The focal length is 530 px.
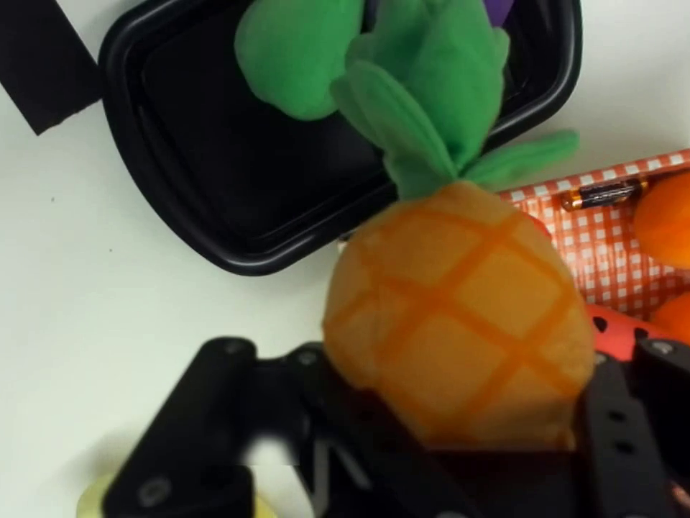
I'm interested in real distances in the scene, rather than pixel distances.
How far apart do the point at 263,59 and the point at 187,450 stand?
0.202 metres

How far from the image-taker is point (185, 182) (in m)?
0.293

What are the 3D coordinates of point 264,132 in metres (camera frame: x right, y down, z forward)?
(-0.048, -0.075, 0.310)

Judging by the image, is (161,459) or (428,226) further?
(428,226)

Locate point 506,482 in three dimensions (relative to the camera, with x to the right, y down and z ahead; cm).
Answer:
(2.7, 3.7, 8.9)

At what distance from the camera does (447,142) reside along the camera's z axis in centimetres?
14.3

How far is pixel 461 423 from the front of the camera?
9.8 cm

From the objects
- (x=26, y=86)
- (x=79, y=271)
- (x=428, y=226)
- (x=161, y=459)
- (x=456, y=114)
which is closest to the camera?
(x=161, y=459)

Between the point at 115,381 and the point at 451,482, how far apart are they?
0.306m

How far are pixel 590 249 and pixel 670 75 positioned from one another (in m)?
0.117

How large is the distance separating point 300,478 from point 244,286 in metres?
0.224

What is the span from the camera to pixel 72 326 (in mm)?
319

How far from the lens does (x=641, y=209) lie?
333 mm

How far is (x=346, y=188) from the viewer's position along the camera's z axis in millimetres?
323

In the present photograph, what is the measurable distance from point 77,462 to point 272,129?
0.253 m

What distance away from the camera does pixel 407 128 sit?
13.9 cm

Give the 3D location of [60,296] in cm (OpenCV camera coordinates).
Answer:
(-17.4, 2.3, 31.4)

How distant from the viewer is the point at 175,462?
89 millimetres

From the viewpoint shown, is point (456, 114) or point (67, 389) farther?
point (67, 389)

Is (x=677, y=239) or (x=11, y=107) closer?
(x=11, y=107)

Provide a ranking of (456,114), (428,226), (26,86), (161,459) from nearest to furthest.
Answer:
(161,459), (428,226), (456,114), (26,86)

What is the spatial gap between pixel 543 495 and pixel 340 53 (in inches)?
8.56

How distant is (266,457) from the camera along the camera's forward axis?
0.327 feet
